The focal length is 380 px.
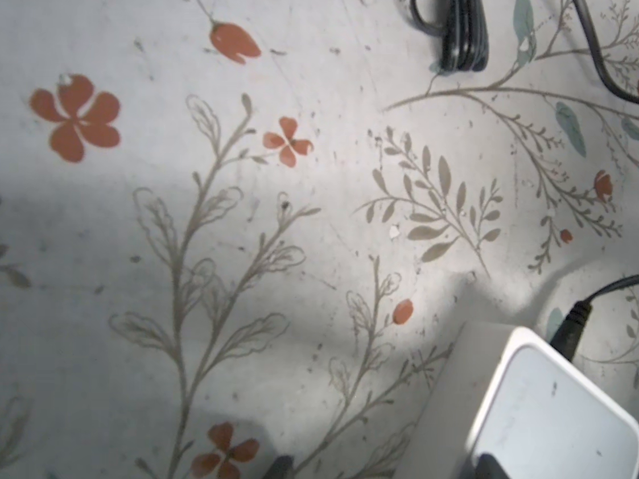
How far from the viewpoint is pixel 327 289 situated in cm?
10.7

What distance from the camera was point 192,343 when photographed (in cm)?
9.7

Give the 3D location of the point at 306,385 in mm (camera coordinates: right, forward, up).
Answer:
(-3, 103, -37)

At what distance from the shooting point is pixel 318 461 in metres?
0.102

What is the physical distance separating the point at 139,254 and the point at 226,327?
2.5 centimetres

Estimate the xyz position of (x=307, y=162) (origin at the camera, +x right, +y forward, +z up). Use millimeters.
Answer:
(-2, 109, 19)

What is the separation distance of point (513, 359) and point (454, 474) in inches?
1.26

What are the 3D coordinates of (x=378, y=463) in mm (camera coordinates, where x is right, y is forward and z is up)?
(17, 107, -61)

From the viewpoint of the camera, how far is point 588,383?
0.338 feet

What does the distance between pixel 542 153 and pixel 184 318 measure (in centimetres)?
13.0

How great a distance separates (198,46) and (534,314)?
129mm

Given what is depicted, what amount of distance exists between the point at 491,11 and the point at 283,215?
10.3 centimetres

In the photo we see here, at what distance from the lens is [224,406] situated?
9.8 centimetres

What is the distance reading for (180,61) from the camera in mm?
102

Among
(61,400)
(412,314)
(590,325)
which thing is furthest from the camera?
(590,325)

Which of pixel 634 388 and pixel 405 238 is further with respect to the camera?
pixel 634 388

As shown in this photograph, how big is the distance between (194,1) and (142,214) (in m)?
0.051

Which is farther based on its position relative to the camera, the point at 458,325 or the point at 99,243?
the point at 458,325

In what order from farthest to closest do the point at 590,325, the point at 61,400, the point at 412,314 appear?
the point at 590,325 → the point at 412,314 → the point at 61,400

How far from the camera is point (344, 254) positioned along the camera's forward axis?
10.9cm

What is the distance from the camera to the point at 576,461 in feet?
0.324

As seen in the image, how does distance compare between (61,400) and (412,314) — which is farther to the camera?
(412,314)

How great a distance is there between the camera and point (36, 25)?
3.75 inches
